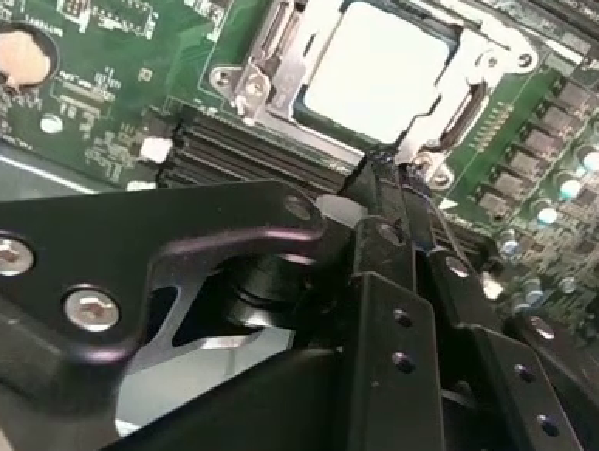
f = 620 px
Between point (479, 419) and point (8, 82), the object deeper in the scene is point (8, 82).
From the lens, point (53, 144) is about 24.6 cm away.
In this photo, of point (423, 316) and point (84, 335), the one closer to the camera is point (84, 335).
From where the picture was taken, point (440, 230) is about 14.3 cm away.
The vector from point (8, 82) to point (440, 230) has a length of 16.8 cm.
